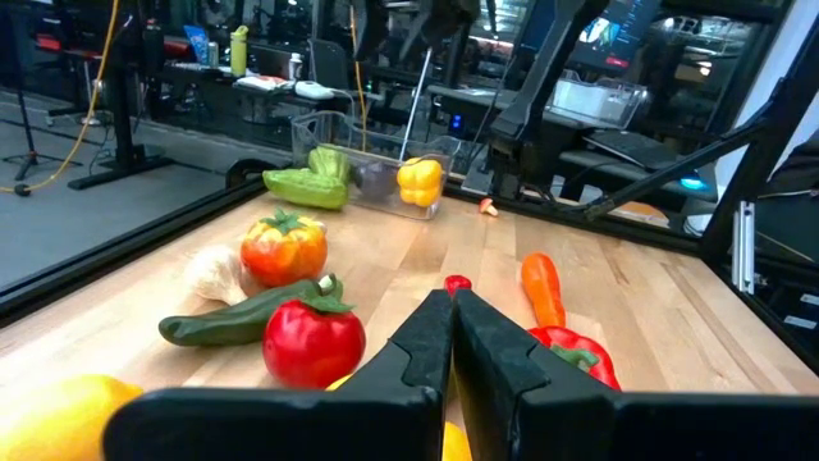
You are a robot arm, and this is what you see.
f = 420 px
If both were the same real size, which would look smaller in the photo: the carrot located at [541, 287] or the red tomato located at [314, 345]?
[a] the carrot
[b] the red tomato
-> [a]
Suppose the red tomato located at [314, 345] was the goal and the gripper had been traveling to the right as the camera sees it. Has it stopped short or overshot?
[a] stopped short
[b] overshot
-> [b]
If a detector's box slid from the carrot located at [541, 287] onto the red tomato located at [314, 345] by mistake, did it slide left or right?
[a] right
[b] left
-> [b]
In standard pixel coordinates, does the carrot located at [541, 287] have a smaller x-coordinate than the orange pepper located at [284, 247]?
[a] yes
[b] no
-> [b]
